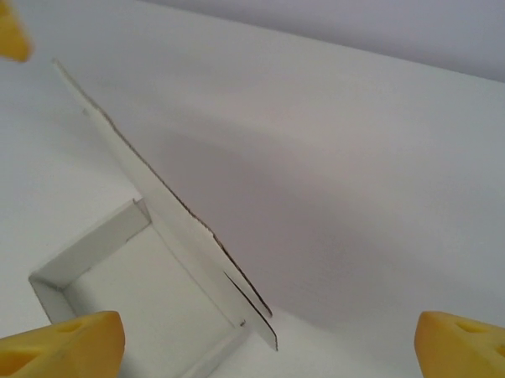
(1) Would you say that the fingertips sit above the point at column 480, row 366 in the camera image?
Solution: Yes.
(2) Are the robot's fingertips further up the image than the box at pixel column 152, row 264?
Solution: No.
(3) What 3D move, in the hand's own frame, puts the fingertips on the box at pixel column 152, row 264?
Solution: Left: 11.2 cm, down: 11.5 cm, forward: 18.0 cm.
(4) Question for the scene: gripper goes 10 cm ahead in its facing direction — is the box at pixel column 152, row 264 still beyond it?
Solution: Yes.
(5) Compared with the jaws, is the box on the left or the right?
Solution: Left.
